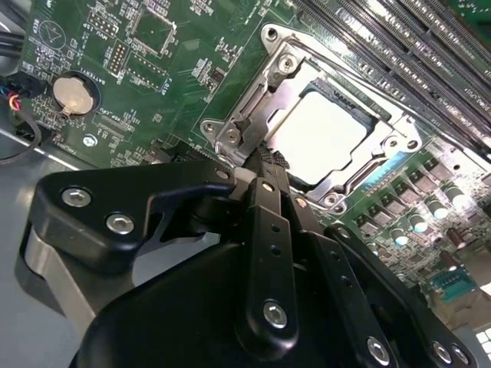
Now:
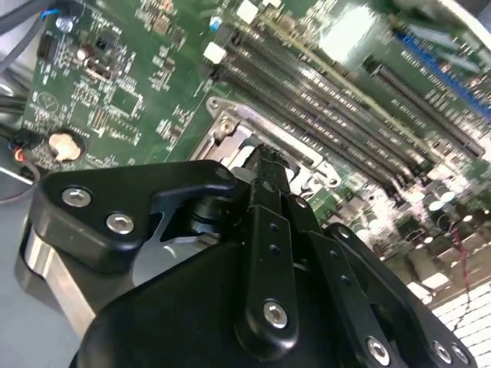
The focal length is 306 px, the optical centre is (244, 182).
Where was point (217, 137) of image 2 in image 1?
[271, 81]
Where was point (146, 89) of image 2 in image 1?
[183, 13]
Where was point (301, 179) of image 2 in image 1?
[374, 141]
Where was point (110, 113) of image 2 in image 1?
[133, 50]
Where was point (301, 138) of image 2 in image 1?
[379, 83]
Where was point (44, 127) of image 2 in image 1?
[48, 71]
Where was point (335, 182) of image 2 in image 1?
[415, 145]
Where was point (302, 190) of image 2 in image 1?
[373, 156]
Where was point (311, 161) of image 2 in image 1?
[389, 116]
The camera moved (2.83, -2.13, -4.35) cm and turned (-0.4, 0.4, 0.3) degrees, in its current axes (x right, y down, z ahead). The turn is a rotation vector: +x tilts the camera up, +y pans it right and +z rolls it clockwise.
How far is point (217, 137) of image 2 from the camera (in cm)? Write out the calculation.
In image 1: (271, 81)
Lens distortion: small
Corrected for the turn = (271, 81) rotated by (0.4, -0.4, -0.3) degrees = (268, 79)
Disparity in y = 79 - 137 = -58 px
Pixels from centre = 79 - 182 = -103 px
Depth = (focal length * move down - pixels from centre * move ahead) / disparity = (306 * (-2.13) - (-103) * (-4.35)) / (-58) = (-651.78 - 448.05) / (-58) = -1099.83 / (-58) = 19.0 cm
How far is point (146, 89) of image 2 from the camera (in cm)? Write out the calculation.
In image 1: (183, 13)
Lens distortion: small
Corrected for the turn = (183, 13) rotated by (0.4, -0.4, -0.3) degrees = (180, 10)
Disparity in y = 10 - 89 = -79 px
Pixels from centre = 10 - 182 = -172 px
Depth = (focal length * move down - pixels from centre * move ahead) / disparity = (306 * (-2.13) - (-172) * (-4.35)) / (-79) = (-651.78 - 748.2) / (-79) = -1399.98 / (-79) = 17.7 cm
